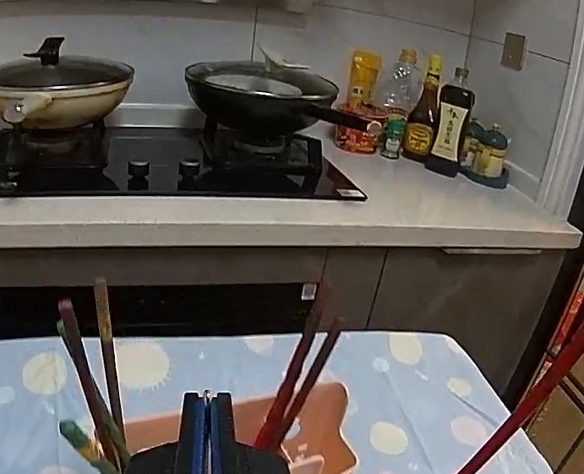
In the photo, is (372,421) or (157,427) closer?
(157,427)

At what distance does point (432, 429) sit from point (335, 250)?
0.416 metres

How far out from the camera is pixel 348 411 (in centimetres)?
56.1

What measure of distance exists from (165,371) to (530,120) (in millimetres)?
1115

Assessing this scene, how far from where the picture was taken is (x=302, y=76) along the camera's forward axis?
106.0 centimetres

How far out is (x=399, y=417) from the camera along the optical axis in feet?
1.847

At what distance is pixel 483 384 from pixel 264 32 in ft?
3.285

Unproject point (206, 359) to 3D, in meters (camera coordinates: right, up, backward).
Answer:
(-0.095, -0.138, -0.569)

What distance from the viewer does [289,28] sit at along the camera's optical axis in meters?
1.283

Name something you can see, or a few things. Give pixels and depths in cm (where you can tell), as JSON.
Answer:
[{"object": "brown utensil holder", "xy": [324, 442], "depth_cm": 39.2}, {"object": "gas hob", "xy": [155, 163]}, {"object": "blue patterned cloth", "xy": [443, 400], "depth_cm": 60.2}]

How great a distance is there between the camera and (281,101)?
96.0 cm

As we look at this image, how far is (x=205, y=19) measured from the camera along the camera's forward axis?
120.8 centimetres

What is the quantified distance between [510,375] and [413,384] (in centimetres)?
81.6

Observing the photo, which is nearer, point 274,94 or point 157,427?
point 157,427

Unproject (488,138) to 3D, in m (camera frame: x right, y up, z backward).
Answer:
(0.505, 0.250, -1.245)

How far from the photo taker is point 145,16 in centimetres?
115.6

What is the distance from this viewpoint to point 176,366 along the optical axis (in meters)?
0.552

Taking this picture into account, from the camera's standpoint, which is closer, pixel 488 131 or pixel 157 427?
pixel 157 427
